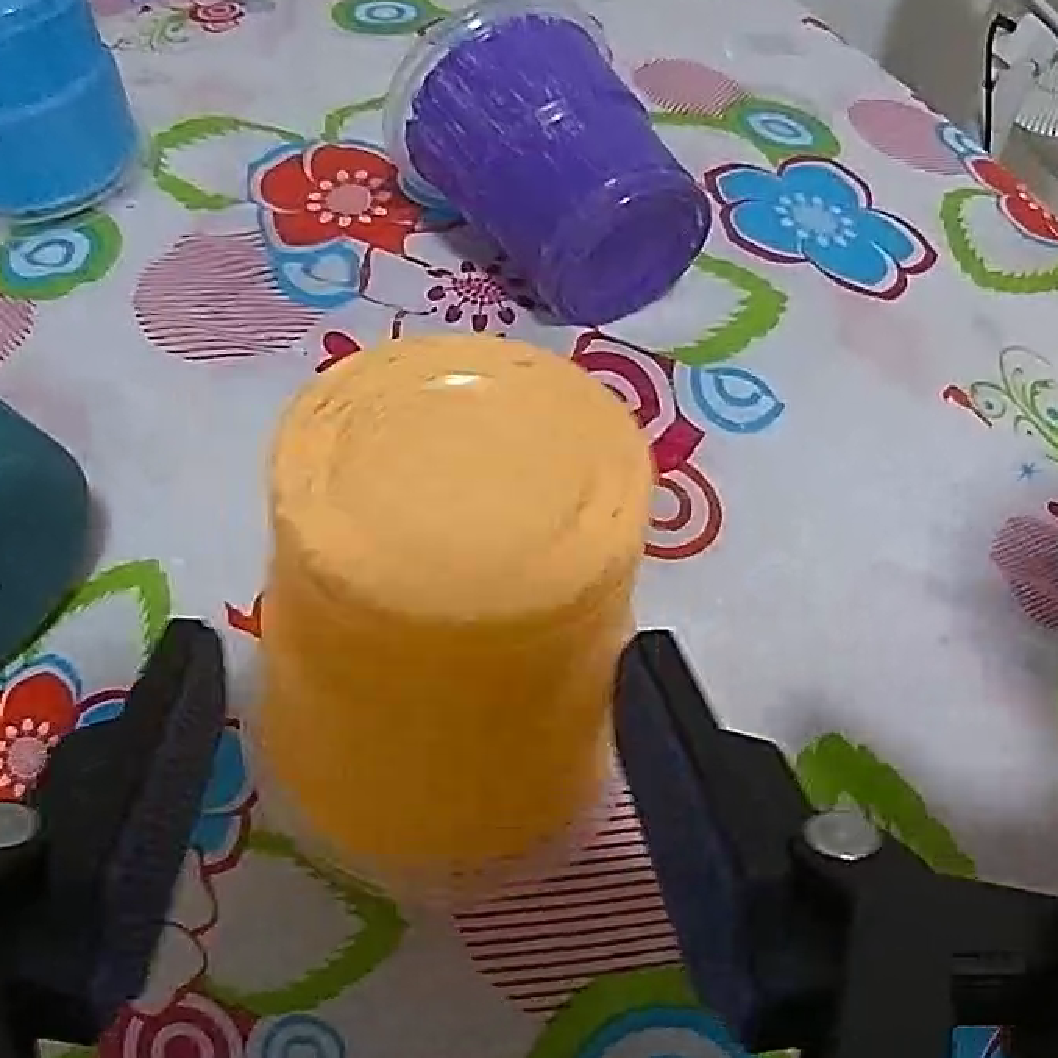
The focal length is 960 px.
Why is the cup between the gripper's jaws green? It isn't green; it's orange.
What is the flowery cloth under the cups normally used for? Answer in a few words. Covering and protecting a table
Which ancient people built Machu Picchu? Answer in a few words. The Inca
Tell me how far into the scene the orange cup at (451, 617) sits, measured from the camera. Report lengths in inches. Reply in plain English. Seen from the camera, the orange cup at (451, 617) lies at a depth of 4.4 in.
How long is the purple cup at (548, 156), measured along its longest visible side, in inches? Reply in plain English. A ruler laid along the purple cup at (548, 156) would read about 4.0 in.
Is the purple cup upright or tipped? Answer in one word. Tipped
